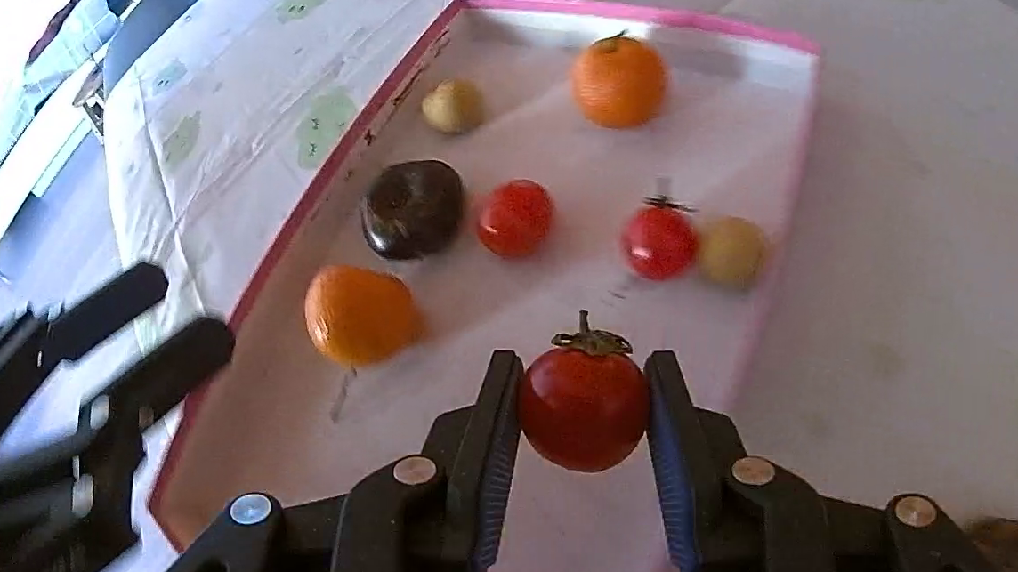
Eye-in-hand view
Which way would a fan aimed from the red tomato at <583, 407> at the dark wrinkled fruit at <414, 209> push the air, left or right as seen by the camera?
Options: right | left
left
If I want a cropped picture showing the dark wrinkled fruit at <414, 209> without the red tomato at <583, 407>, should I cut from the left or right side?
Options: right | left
right
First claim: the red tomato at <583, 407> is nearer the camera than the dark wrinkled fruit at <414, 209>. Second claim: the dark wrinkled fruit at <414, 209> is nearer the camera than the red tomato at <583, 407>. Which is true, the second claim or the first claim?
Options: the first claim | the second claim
the first claim
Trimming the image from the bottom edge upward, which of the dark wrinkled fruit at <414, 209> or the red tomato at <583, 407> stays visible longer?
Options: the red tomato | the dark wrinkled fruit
the dark wrinkled fruit
